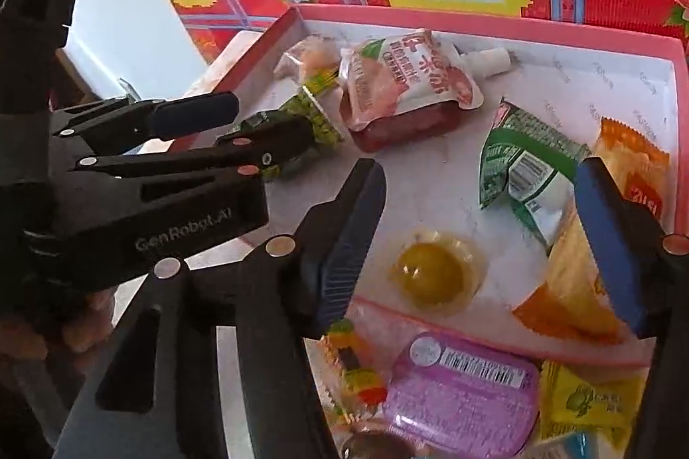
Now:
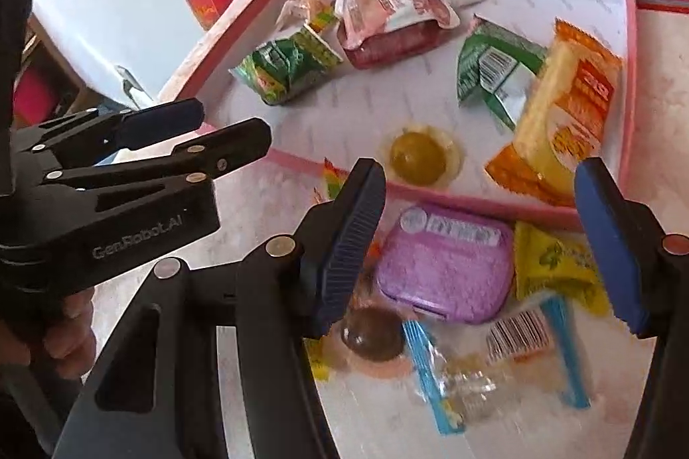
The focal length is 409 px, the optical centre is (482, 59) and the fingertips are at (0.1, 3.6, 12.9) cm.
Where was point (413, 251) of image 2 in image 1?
[424, 386]
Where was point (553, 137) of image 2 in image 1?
[594, 278]
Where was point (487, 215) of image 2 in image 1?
[511, 353]
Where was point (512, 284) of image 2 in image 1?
[535, 428]
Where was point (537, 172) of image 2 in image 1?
[573, 314]
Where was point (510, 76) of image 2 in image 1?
[545, 188]
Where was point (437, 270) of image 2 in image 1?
[451, 408]
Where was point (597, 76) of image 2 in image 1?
[646, 191]
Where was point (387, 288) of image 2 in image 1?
[394, 420]
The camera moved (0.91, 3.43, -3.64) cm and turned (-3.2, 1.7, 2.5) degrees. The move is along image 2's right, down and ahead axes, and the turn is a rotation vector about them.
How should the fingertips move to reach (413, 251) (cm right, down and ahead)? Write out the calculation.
In image 1: (424, 386)
Lens distortion: too large to triangulate
Estimated depth: about 15.5 cm
Right of the camera: about -2.9 cm
Down from the camera: about 8.0 cm
Offset = (right, down, depth) - fingertips = (-2.9, 8.0, 15.5) - (0.1, 3.6, 12.9) = (-3.0, 4.4, 2.6) cm
Is that point where the fingertips would close? no
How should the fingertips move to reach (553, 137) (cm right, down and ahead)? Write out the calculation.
In image 1: (594, 278)
Lens distortion: too large to triangulate
Estimated depth: about 16.4 cm
Right of the camera = (x - centre x) * depth / focal length = (553 - 482) * 16.4 / 409 = 2.8 cm
Down from the camera = (y - centre y) * depth / focal length = (137 - 59) * 16.4 / 409 = 3.1 cm
Offset = (right, down, depth) - fingertips = (2.8, 3.1, 16.4) - (0.1, 3.6, 12.9) = (2.7, -0.5, 3.5) cm
Is that point where the fingertips would close? no
